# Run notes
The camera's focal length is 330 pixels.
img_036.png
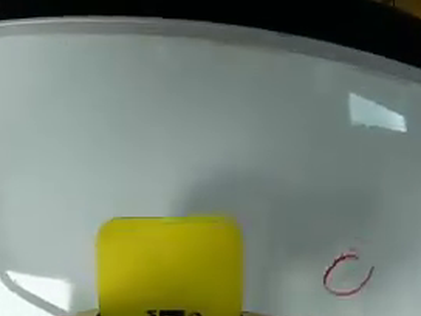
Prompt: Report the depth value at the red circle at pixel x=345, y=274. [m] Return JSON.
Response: {"result_m": 0.188}

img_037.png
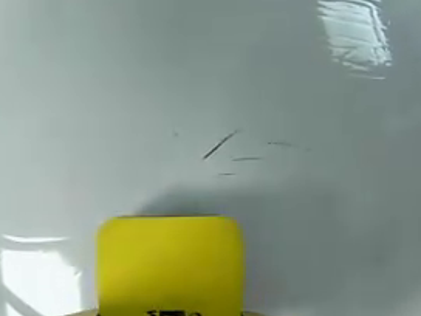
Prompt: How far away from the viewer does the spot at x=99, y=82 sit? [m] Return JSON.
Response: {"result_m": 0.150}

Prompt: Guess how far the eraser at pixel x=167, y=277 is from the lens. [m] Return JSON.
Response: {"result_m": 0.094}

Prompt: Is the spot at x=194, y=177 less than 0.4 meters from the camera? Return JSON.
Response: {"result": true}

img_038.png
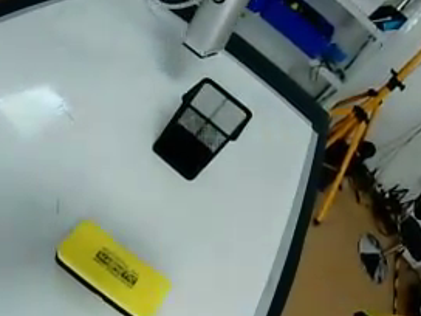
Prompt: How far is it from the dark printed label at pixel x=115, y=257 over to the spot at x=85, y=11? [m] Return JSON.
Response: {"result_m": 0.479}

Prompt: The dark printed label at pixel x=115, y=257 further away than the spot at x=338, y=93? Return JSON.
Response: {"result": false}

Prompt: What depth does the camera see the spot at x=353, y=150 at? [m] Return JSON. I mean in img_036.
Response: {"result_m": 0.208}

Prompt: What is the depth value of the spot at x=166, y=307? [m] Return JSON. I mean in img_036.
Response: {"result_m": 0.091}

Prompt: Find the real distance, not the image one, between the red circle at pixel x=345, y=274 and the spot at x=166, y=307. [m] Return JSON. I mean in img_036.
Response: {"result_m": 0.143}

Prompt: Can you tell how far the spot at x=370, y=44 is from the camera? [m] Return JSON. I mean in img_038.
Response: {"result_m": 2.006}

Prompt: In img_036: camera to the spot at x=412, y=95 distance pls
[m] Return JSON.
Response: {"result_m": 0.227}

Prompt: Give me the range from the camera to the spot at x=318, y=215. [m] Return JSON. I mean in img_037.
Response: {"result_m": 0.147}

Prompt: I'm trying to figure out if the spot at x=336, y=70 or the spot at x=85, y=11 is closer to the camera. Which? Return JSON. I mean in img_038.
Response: {"result": "spot at x=85, y=11"}

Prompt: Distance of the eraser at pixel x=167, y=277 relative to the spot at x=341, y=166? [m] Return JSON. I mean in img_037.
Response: {"result_m": 0.102}

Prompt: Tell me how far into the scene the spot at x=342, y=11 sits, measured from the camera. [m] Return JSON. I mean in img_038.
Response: {"result_m": 1.989}

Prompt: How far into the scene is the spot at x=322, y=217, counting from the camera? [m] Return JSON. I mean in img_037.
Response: {"result_m": 0.147}

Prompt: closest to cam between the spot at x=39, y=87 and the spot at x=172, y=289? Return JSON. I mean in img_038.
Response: {"result": "spot at x=172, y=289"}

